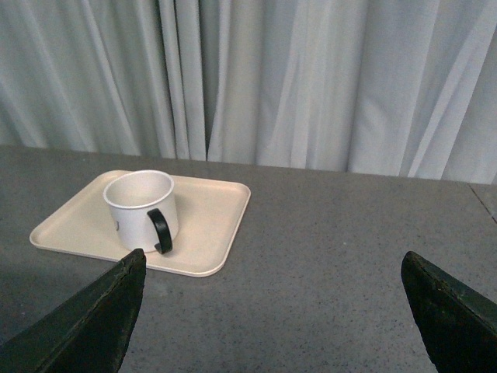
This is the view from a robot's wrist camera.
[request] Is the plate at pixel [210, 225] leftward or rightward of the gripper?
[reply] left
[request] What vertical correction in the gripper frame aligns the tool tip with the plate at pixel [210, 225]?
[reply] down by 22.5 cm
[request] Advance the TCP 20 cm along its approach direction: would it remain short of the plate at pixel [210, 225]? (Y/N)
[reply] Y
